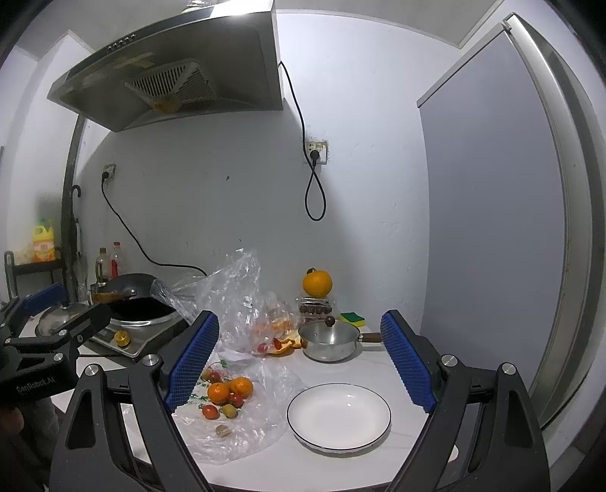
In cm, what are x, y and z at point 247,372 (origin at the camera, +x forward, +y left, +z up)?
(44.8, 11.2, -27.1)

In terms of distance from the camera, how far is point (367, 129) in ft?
2.719

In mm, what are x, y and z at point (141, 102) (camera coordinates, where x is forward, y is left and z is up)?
(688, 677, 627)

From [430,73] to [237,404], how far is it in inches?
59.21

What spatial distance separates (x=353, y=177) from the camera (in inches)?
33.03

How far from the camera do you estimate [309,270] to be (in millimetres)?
785

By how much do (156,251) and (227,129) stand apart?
23.01 inches

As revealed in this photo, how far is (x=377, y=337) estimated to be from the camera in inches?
22.35

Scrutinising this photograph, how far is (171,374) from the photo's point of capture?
6.6 cm

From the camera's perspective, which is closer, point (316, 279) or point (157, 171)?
point (316, 279)

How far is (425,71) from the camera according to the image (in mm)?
810

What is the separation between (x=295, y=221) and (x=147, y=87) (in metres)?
0.790

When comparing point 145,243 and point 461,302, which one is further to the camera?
point 145,243

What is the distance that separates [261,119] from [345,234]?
1.846ft

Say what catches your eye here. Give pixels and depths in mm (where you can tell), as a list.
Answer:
- steel pot (328,341)
- empty white plate (338,415): 337 mm
- grey door (492,227): 374 mm
- crumpled bag (235,299): 585 mm
- large orange (317,284): 725 mm
- black wok (133,303): 563 mm

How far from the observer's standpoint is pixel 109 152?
82.8 cm

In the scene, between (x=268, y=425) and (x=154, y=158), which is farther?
(x=154, y=158)

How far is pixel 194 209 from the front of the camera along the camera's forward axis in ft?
2.771
